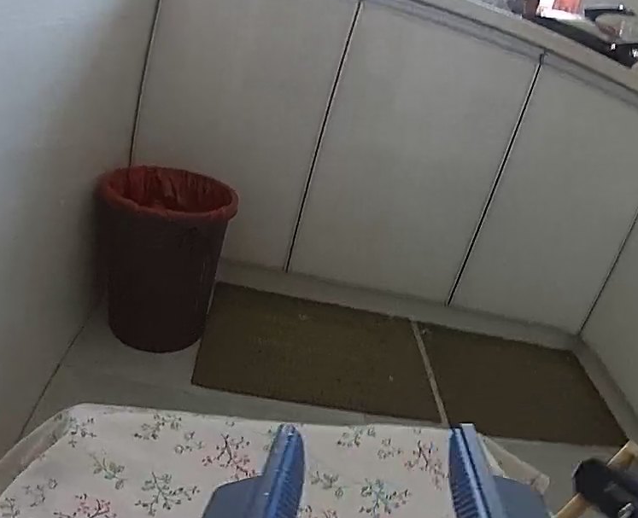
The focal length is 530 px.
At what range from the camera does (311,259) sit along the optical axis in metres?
1.216

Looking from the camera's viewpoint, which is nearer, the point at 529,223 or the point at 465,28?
the point at 465,28

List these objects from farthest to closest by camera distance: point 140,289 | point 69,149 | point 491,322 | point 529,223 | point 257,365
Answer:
point 491,322, point 529,223, point 257,365, point 140,289, point 69,149

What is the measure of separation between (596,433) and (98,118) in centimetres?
122.8

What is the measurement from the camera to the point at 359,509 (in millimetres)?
442

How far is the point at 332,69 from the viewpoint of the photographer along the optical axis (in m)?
1.020

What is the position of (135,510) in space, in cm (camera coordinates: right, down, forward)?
(-16.1, 20.6, 39.1)

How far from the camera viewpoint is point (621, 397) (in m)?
1.102

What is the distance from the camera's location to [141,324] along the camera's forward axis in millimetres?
966

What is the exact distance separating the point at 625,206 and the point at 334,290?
75.3cm

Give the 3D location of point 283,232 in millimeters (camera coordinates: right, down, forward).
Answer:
(-81, -60, 1181)

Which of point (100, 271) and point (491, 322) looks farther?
point (491, 322)

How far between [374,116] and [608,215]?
624 mm

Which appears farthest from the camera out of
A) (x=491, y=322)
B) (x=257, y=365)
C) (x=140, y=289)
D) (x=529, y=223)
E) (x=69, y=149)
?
(x=491, y=322)

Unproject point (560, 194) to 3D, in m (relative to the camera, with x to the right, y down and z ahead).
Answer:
(0.556, -0.159, 1.132)

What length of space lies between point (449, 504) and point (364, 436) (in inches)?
4.44

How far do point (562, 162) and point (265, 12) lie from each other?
723 mm

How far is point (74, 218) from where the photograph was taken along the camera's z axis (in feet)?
2.794

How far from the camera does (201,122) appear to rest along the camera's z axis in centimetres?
106.7

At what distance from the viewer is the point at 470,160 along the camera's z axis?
110.2 cm

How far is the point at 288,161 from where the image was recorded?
1.108 m

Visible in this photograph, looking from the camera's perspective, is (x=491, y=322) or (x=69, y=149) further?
(x=491, y=322)

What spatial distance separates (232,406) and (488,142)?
75.3 centimetres
